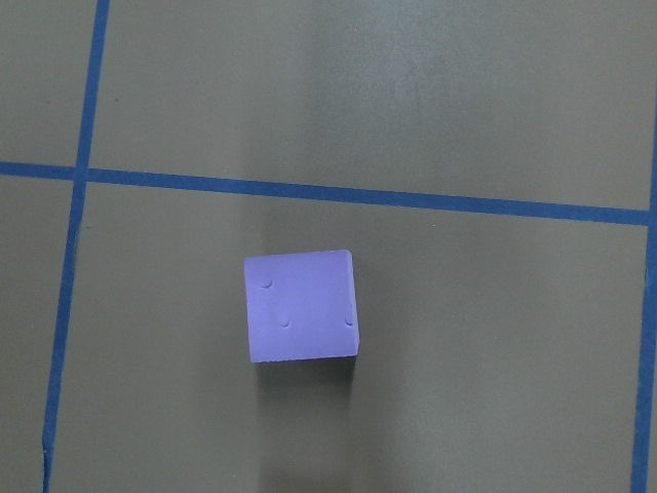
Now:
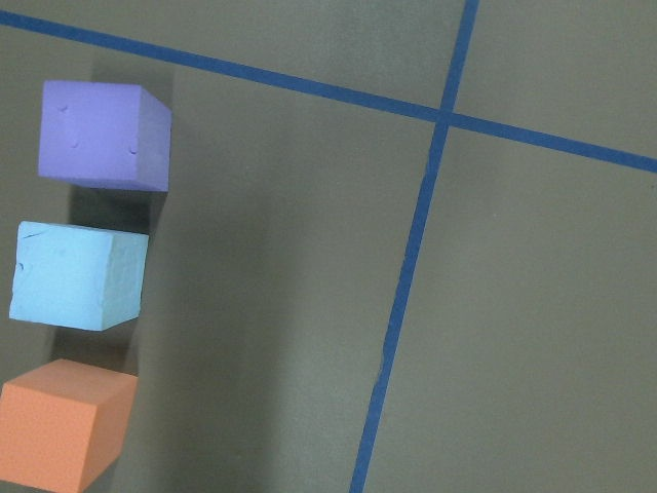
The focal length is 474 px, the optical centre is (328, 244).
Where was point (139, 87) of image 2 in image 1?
[346, 252]
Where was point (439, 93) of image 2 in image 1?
[646, 191]
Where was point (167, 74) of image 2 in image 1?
[341, 214]
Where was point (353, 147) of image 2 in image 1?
[558, 264]
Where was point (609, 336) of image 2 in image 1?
out of view
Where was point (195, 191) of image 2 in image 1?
[389, 336]
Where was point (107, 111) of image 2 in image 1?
[315, 282]
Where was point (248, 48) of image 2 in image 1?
[424, 174]
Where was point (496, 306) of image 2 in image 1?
out of view
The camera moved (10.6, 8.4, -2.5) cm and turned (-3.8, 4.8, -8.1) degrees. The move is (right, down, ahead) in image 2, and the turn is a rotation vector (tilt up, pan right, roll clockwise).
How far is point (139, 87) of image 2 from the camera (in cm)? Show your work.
Same point in image 1: (346, 252)
Lens distortion: small
Corrected for the turn = (346, 252) rotated by (3.8, -4.8, 8.1) degrees = (307, 220)
Parallax in x = 307 - 139 = 168 px
Pixels from centre = 307 - 328 = -21 px
Depth = (focal length * move right - pixels from centre * move ahead) / parallax = (474 * 10.6 - (-21) * (-2.5)) / 168 = (5024.4 - 52.5) / 168 = 4971.9 / 168 = 29.6 cm
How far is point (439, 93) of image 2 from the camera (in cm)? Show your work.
Same point in image 1: (646, 191)
Lens distortion: small
Corrected for the turn = (646, 191) rotated by (3.8, -4.8, 8.1) degrees = (599, 203)
Parallax in x = 599 - 439 = 160 px
Pixels from centre = 599 - 328 = 271 px
Depth = (focal length * move right - pixels from centre * move ahead) / parallax = (474 * 10.6 - 271 * (-2.5)) / 160 = (5024.4 - (-677.5)) / 160 = 5701.9 / 160 = 35.6 cm
